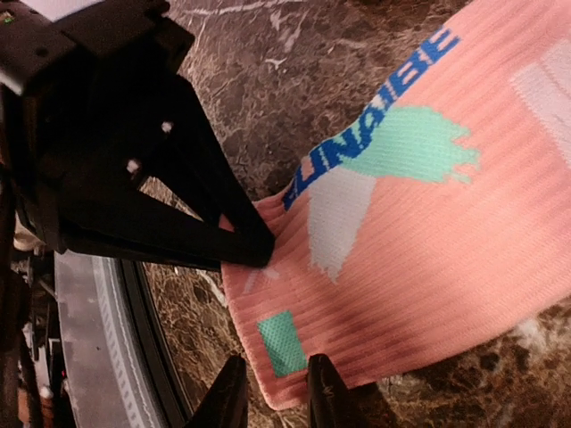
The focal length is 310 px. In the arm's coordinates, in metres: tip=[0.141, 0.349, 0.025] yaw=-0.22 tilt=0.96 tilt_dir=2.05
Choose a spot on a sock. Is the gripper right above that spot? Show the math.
Sock: pixel (421, 226)
Spot straight below the gripper: (278, 369)
Offset right in the image: about 0.046 m
Offset up in the image: about 0.044 m
Image right, in the arm's axes = (cos(yaw), sin(yaw)) = (cos(-0.22), sin(-0.22)) = (0.976, -0.218)
Image up, in the arm's axes = (-sin(yaw), cos(yaw)) = (0.218, 0.976)
Move = offset right * image right + offset up * image up = 0.046 * (0.976, -0.218) + 0.044 * (0.218, 0.976) = (0.054, 0.033) m
New position = tip + move = (0.141, 0.349) + (0.054, 0.033) = (0.195, 0.382) m
Distance to move = sqrt(0.054^2 + 0.033^2) = 0.063 m
Lined up (within 0.02 m)? 0.063 >= 0.02, so no
